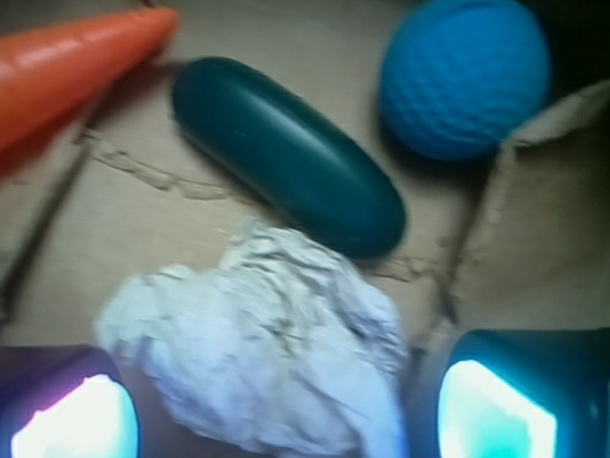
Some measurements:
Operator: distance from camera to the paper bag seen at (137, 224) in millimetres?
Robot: The camera is 104 millimetres from the paper bag seen at (137, 224).
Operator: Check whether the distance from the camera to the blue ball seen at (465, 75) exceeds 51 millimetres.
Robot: yes
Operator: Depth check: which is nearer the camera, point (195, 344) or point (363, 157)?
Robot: That's point (195, 344).
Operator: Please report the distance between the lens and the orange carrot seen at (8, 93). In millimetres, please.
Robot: 86 millimetres, roughly.
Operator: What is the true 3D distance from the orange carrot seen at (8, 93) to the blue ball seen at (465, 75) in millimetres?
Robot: They're about 103 millimetres apart.
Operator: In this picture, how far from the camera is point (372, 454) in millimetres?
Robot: Looks like 63 millimetres.
